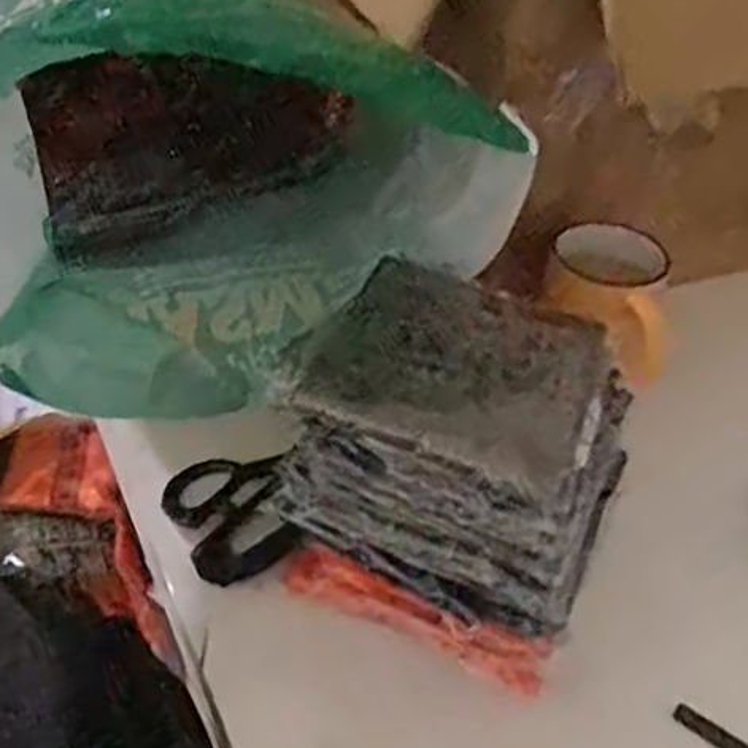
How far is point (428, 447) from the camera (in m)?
0.432
